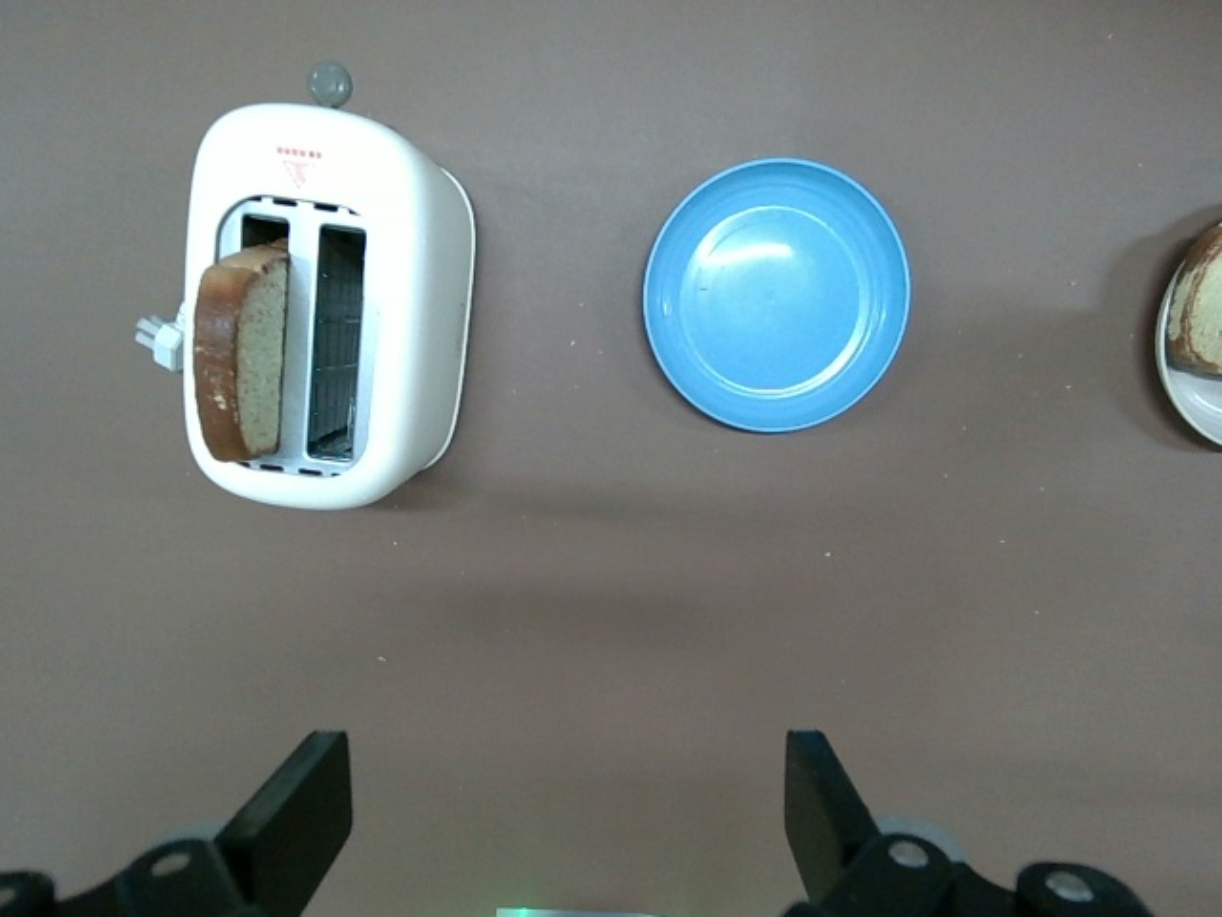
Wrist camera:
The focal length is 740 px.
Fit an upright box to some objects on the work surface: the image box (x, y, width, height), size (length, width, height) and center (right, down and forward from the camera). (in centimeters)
1. blue plate: [643, 159, 268, 273], [19.3, 19.3, 2.2], [12.3, -12.0, 56.0] cm

